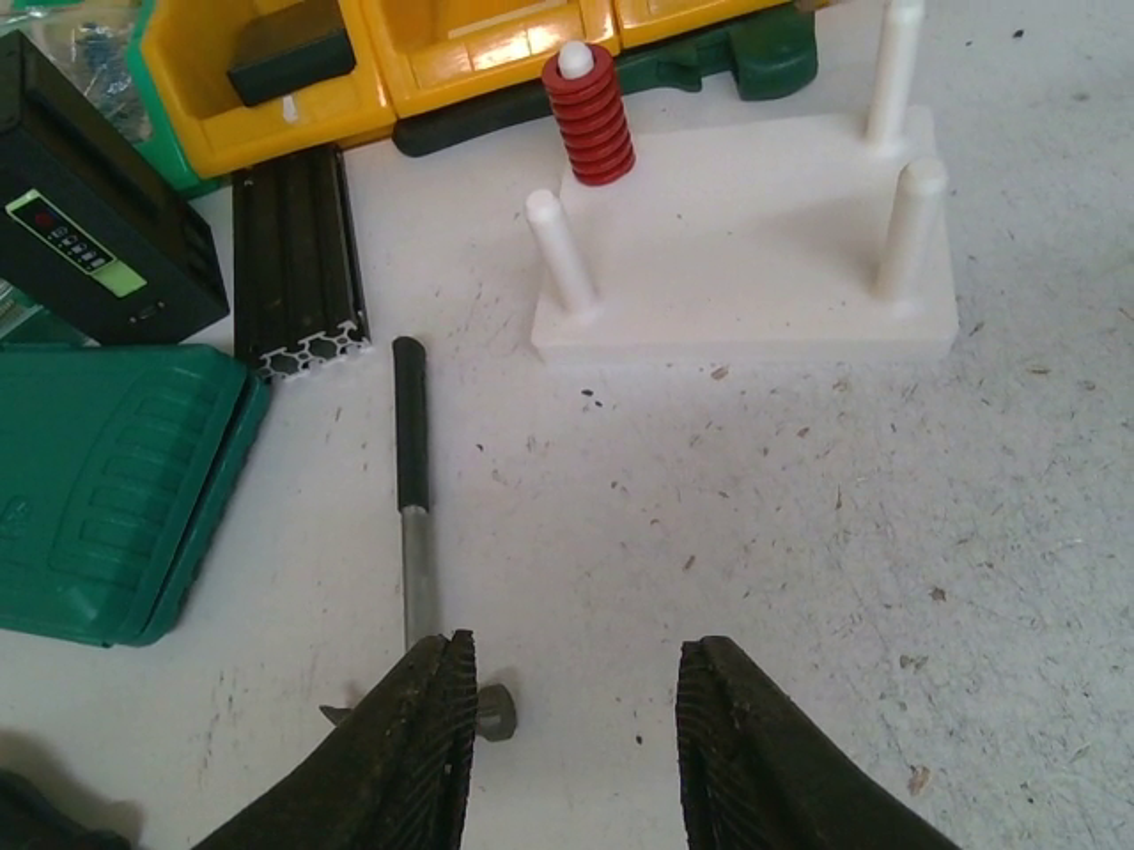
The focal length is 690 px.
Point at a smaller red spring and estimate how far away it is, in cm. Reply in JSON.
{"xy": [589, 110], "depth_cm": 27.8}
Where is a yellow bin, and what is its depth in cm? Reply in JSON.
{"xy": [225, 137], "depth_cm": 36.6}
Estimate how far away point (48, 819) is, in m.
0.243
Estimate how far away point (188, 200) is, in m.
0.408
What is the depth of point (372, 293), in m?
0.339
